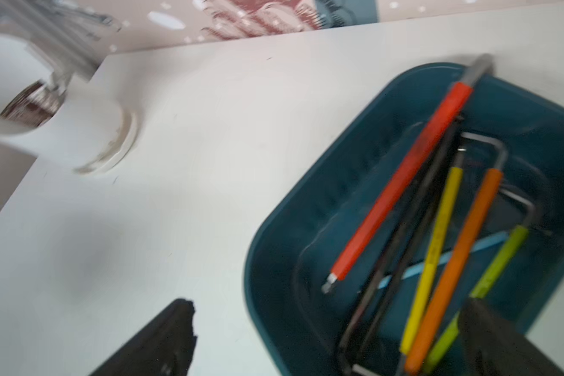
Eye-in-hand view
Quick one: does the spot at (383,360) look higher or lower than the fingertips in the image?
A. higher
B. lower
B.

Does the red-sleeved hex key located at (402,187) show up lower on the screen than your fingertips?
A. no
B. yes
A.

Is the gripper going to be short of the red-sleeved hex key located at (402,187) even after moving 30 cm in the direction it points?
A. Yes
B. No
B.

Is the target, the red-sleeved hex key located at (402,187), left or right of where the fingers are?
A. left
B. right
B.

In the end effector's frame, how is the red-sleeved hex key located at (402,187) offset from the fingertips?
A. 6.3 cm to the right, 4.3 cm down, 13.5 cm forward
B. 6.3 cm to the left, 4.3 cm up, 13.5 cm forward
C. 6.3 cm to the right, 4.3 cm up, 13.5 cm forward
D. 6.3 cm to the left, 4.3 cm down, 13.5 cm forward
A.

